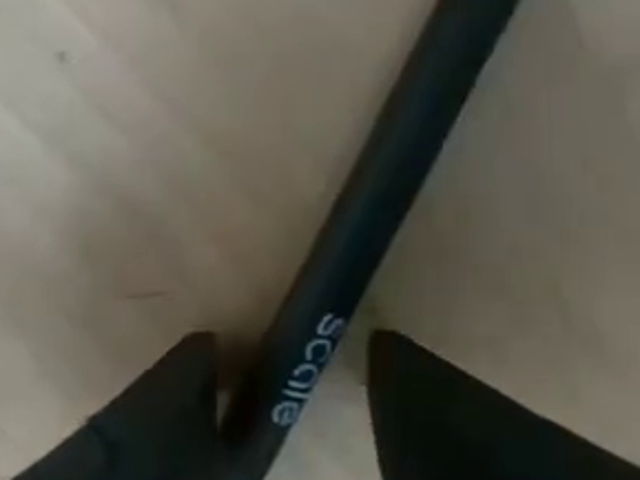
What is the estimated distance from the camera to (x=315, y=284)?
10.1 centimetres

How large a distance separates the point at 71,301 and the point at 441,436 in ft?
0.178

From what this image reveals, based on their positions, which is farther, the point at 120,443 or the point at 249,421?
the point at 249,421

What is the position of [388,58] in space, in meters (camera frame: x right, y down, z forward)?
(0.009, -0.025, 0.100)

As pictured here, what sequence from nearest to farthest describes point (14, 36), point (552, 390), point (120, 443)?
point (120, 443)
point (14, 36)
point (552, 390)

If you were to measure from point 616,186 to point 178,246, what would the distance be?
0.064 meters

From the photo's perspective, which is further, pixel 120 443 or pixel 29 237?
pixel 29 237

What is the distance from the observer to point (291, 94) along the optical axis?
0.099 meters

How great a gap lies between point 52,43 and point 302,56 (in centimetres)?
3.4

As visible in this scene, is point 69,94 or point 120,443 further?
point 69,94

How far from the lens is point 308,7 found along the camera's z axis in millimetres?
97

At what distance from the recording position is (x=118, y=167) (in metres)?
0.097

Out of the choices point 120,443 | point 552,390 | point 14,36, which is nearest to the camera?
point 120,443

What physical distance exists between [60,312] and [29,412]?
16mm

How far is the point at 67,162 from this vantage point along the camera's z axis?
0.315 ft

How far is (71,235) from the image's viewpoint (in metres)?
0.098

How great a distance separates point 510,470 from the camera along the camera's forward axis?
0.221 feet

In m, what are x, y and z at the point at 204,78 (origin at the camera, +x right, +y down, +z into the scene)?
(-0.016, -0.022, 0.097)

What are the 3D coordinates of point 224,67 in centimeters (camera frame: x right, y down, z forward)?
(-1.3, -2.4, 9.7)

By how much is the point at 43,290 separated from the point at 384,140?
0.172ft

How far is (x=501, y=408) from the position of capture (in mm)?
81

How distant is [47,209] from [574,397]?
8.3 centimetres

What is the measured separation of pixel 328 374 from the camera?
0.107m
